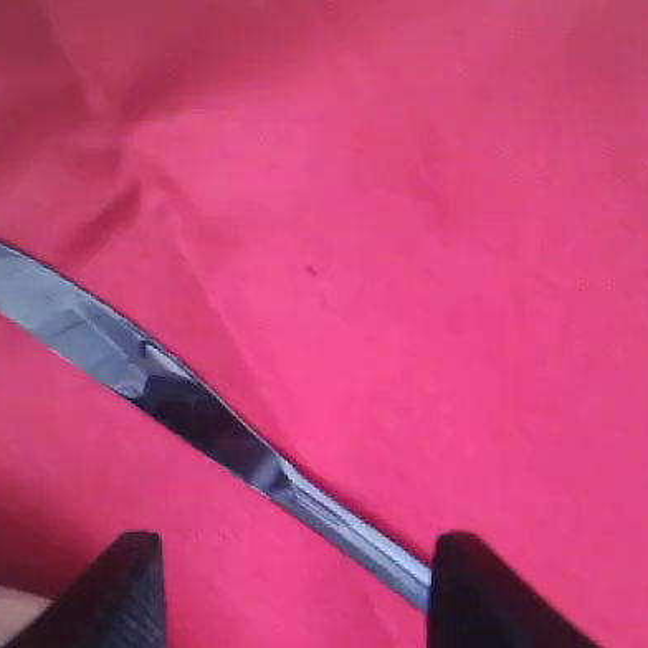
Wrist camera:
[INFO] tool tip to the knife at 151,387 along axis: 9.1 cm
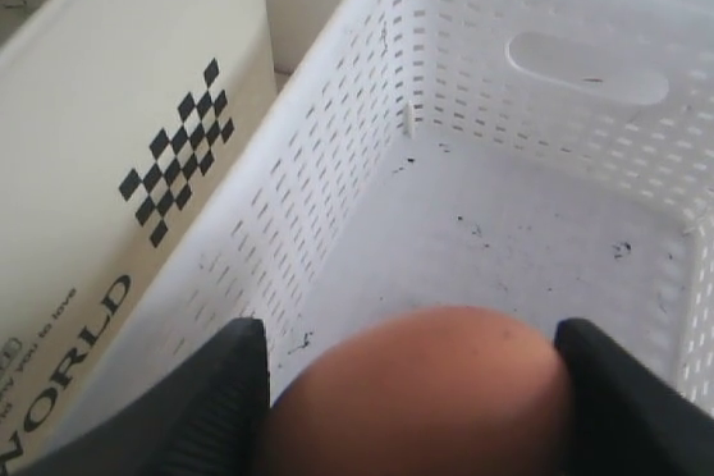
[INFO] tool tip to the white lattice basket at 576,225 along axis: 12.1 cm
